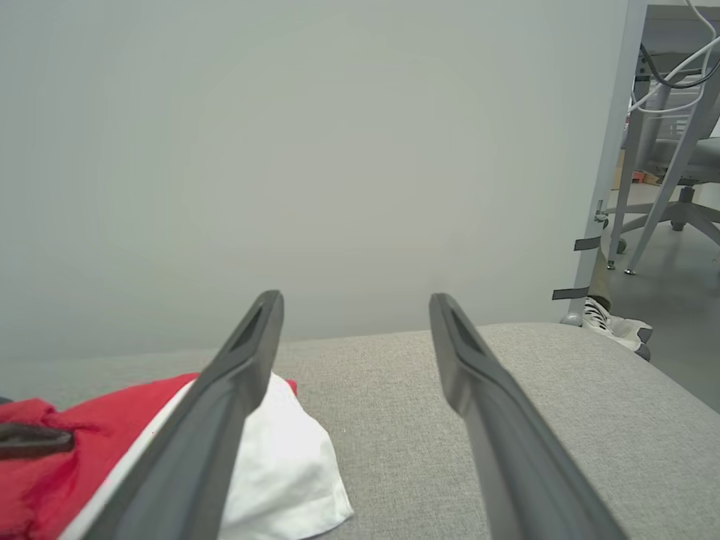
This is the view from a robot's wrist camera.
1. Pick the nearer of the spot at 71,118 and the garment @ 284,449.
The garment @ 284,449 is the nearer one.
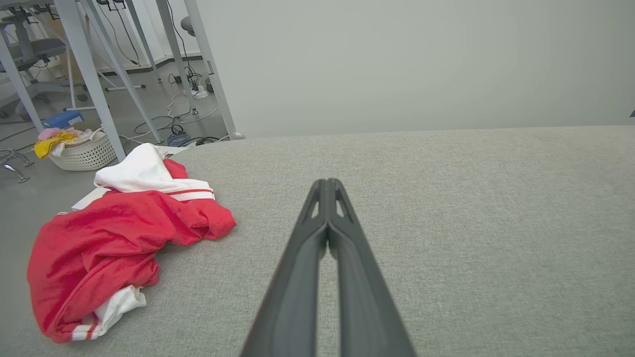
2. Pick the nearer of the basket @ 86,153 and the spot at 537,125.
The spot at 537,125 is the nearer one.
